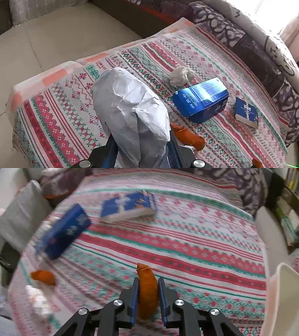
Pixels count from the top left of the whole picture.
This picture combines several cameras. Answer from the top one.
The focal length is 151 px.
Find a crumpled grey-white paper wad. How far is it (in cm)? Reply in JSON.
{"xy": [130, 113], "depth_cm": 9.6}
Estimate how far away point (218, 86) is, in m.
0.318
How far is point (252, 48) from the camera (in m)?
0.463
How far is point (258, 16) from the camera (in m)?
1.619
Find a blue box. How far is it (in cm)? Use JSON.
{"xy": [201, 101], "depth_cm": 28.0}
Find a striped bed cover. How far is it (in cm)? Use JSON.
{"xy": [60, 120], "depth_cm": 22.6}
